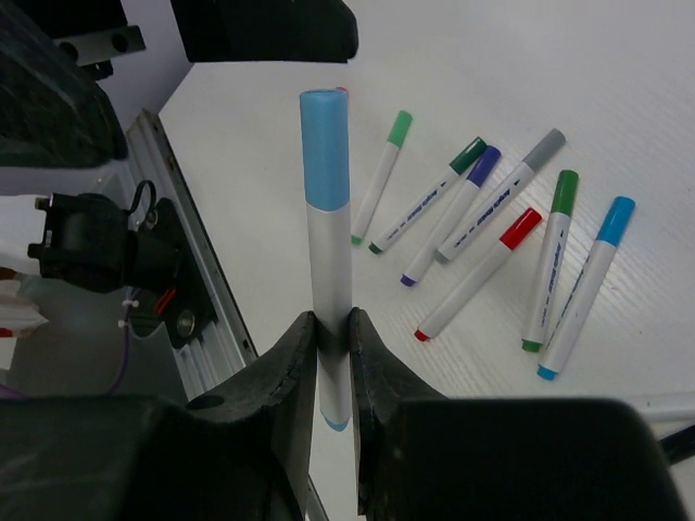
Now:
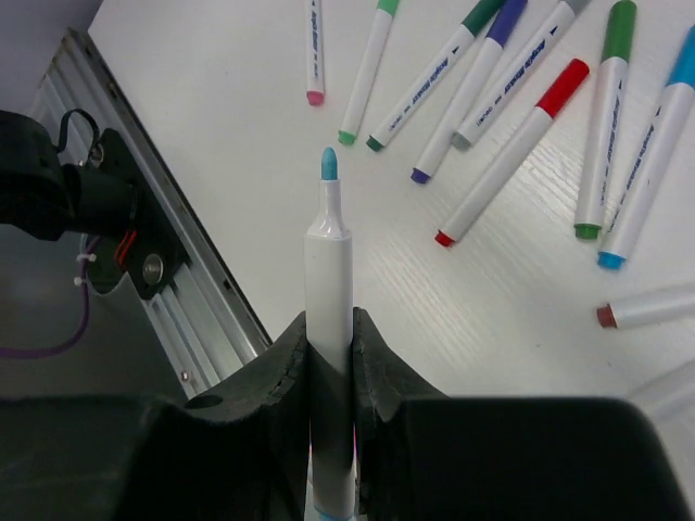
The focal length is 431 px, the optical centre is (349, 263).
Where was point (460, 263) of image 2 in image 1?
[431, 356]
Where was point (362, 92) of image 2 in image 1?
[369, 205]
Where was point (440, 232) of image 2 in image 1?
[418, 329]
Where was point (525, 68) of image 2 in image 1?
[493, 208]
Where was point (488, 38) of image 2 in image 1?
[467, 180]
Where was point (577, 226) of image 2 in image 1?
[523, 340]
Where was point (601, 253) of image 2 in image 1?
[539, 365]
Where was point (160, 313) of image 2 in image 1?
[186, 361]
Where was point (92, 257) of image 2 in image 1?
[135, 303]
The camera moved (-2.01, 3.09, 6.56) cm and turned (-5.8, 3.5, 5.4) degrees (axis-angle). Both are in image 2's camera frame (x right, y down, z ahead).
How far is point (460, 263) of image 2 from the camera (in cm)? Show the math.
In image 1: (431, 356)
Lens distortion: small
Without the rotation = (431, 356) rotated by (5.8, -3.5, -5.4) degrees = (409, 304)
Parallax in x = 409 - 460 = -51 px
Pixels from centre = 409 - 349 = 60 px
Depth = (focal length × move right - pixels from centre × move ahead) / parallax = (431 × (-2.01) - 60 × 6.56) / (-51) = (-866.31 - 393.6) / (-51) = -1259.91 / (-51) = 24.7 cm
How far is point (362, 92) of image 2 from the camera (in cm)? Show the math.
In image 1: (369, 205)
Lens distortion: small
Without the rotation = (369, 205) rotated by (5.8, -3.5, -5.4) degrees = (335, 159)
Parallax in y = 159 - 92 = 67 px
Pixels from centre = 159 - 263 = -104 px
Depth = (focal length × move down - pixels from centre × move ahead) / parallax = (431 × 3.09 - (-104) × 6.56) / 67 = (1331.79 - (-682.24)) / 67 = 2014.03 / 67 = 30.1 cm
